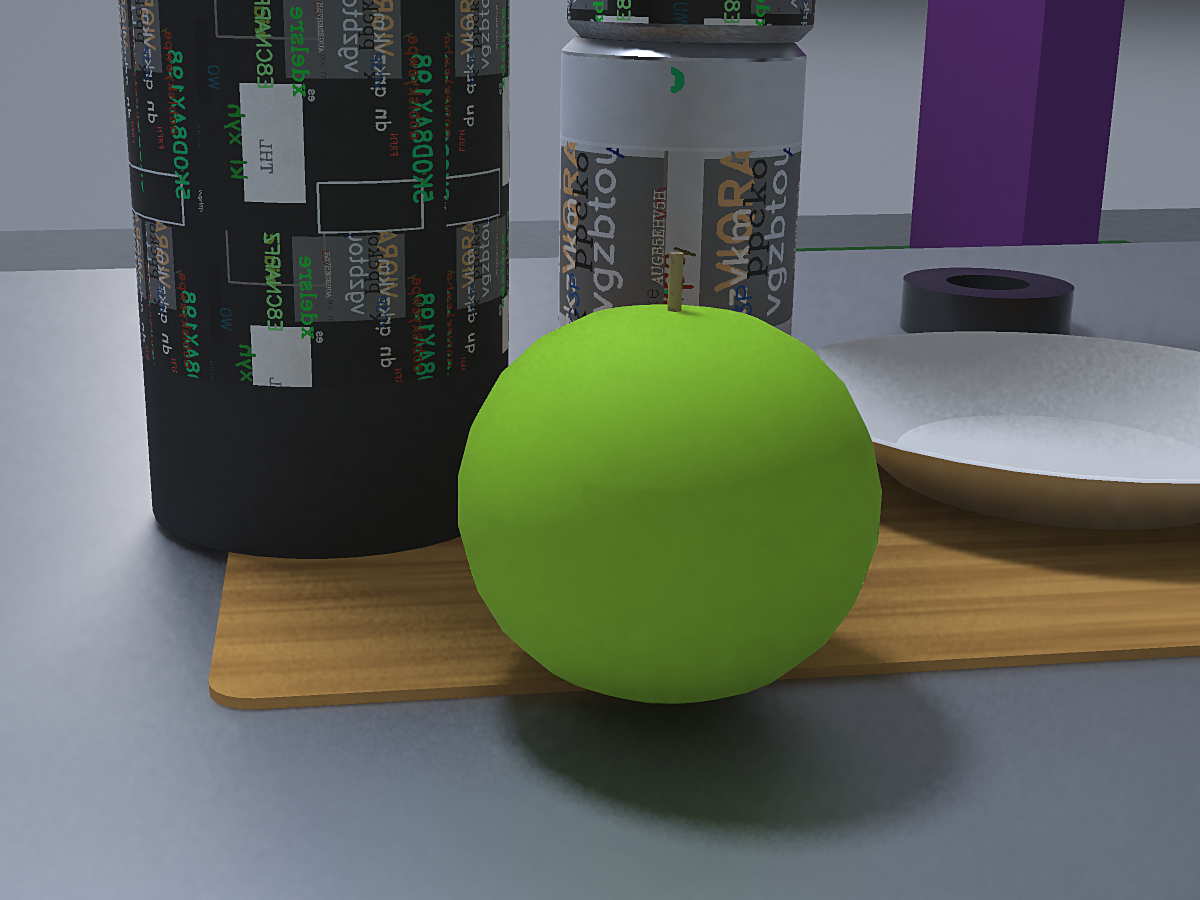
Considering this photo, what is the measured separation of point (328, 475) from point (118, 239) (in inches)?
171.24

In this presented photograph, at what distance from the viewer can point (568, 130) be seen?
0.466 meters

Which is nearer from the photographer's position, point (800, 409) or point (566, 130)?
point (800, 409)

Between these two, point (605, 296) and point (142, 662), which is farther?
point (605, 296)

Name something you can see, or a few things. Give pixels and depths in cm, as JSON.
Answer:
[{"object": "can", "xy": [679, 175], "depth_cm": 44.7}, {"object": "plate", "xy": [1033, 424], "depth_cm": 45.8}]

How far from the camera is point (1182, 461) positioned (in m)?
0.424

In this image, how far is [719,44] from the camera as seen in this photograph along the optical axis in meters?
0.441

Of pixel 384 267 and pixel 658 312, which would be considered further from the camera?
pixel 384 267

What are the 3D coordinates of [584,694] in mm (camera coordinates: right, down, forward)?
(-3, 46, 292)

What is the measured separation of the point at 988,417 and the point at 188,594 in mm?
245

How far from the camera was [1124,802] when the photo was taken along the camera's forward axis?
25.7 cm

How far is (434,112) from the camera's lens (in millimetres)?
335

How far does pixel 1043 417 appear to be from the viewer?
1.527 ft

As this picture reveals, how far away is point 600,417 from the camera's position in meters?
0.252

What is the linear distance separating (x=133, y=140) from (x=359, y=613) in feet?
0.389

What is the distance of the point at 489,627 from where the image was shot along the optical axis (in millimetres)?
316

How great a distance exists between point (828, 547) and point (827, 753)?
1.55 inches

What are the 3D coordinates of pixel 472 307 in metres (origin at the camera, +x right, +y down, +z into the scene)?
(-0.029, -0.032, 0.355)
